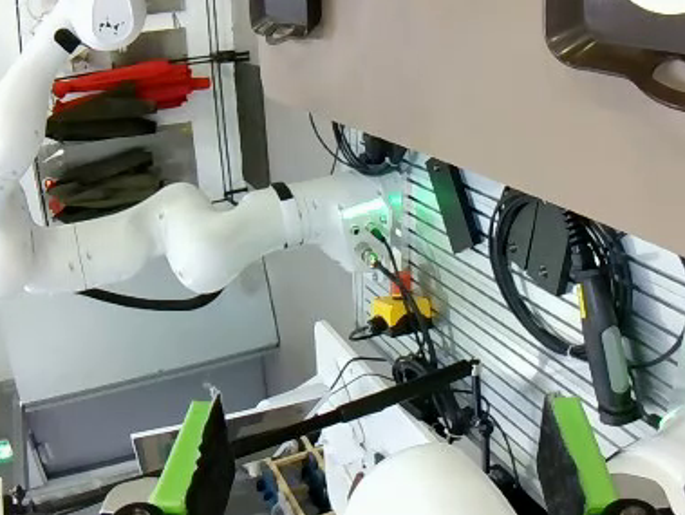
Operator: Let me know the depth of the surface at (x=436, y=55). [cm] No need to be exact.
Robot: Roughly 66 cm.
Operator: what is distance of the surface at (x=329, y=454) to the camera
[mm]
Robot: Around 1530 mm.
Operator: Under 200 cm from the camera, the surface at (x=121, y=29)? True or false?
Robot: True
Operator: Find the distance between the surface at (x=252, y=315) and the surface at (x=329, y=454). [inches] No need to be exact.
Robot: About 129 in, straight-line.
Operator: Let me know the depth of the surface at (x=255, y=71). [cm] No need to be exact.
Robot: Looks like 417 cm.
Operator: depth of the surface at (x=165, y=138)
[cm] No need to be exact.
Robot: It's 421 cm away.
